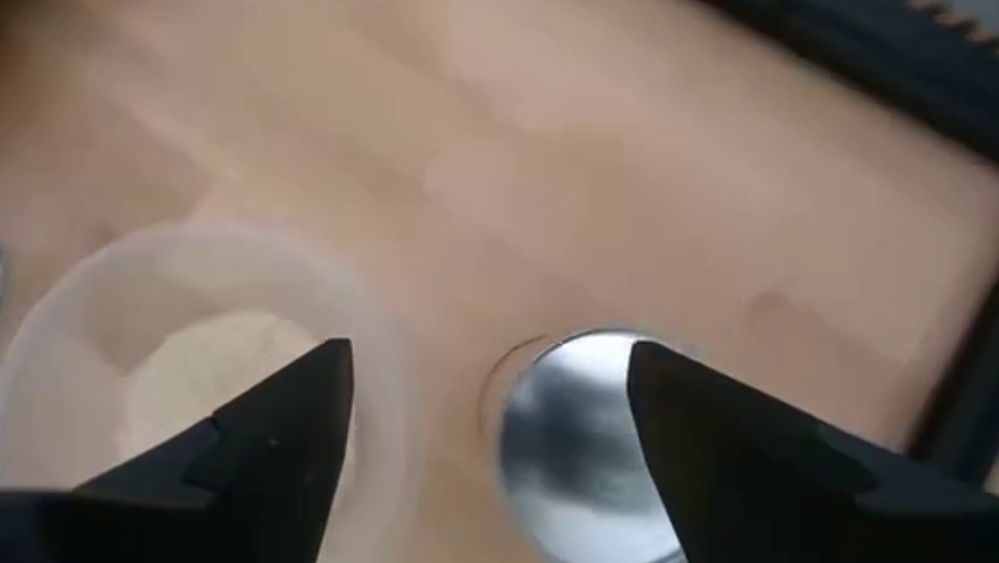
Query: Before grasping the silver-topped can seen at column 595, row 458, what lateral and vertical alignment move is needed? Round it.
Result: right: 3 centimetres and down: 5 centimetres
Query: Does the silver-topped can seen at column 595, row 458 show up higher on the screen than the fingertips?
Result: no
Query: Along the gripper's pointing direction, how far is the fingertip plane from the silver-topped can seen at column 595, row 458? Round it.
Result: approximately 4 centimetres
